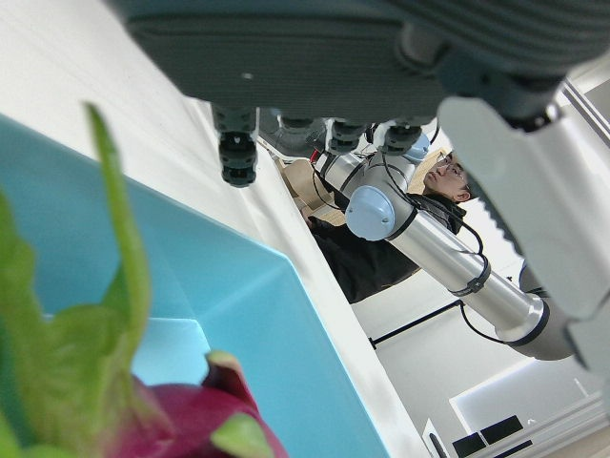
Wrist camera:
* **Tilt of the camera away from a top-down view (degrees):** 82
